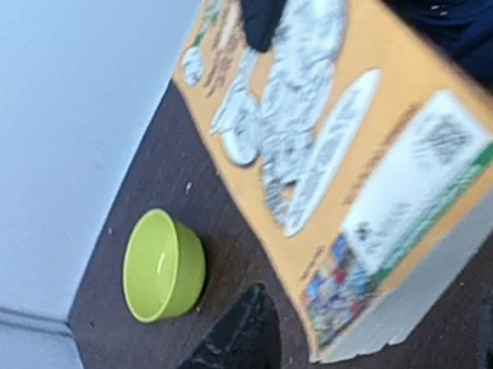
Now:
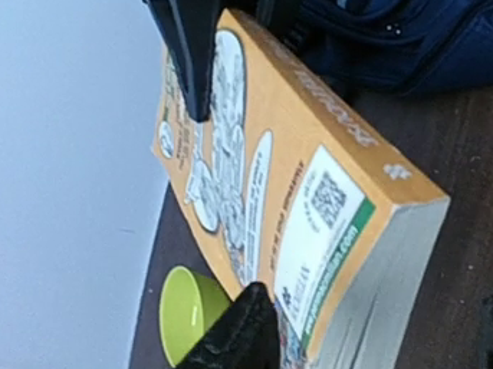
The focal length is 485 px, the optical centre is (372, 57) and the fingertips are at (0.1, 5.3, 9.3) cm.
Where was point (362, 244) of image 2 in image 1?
[484, 182]
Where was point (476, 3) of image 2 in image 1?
out of view
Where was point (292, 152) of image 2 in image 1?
[405, 93]
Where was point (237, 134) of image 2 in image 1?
[323, 68]
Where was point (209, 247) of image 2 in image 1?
[236, 181]
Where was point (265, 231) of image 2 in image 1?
[347, 166]
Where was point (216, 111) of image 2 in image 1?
[284, 44]
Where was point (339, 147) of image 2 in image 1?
[465, 94]
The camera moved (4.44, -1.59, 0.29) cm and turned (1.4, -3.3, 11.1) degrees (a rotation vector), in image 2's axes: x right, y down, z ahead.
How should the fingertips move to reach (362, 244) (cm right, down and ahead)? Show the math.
In image 1: (484, 182)
Lens distortion: large, but it has little effect on this depth
Without the rotation = (484, 182) rotated by (-1.4, 3.3, -11.1) degrees = (538, 170)
Shift in x = 538 - 362 = 176 px
Pixels from centre = 538 - 372 = 166 px
Depth = (focal length * move right - pixels from centre * move ahead) / shift = (485 * 4.44 - 166 * 0.29) / 176 = (2153.4 - 48.14) / 176 = 2105.26 / 176 = 12.0 cm
Right of the camera ~ -0.3 cm
Down from the camera ~ 4.8 cm
From the fingertips = (right, down, depth) - fingertips = (-0.3, 4.8, 12.0) - (0.1, 5.3, 9.3) = (-0.4, -0.5, 2.7) cm
Between the fingers? no
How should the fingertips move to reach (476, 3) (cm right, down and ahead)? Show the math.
In image 1: out of view, so can't triangulate
Depth ~ 26.8 cm
Right of the camera = (x - centre x) * depth / focal length = (476 - 372) * 26.8 / 485 = 5.7 cm
Down from the camera = (y - centre y) * depth / focal length = (3 - 57) * 26.8 / 485 = -3.0 cm
From the fingertips = (right, down, depth) - fingertips = (5.7, -3.0, 26.8) - (0.1, 5.3, 9.3) = (5.6, -8.3, 17.5) cm
Between the fingers? no
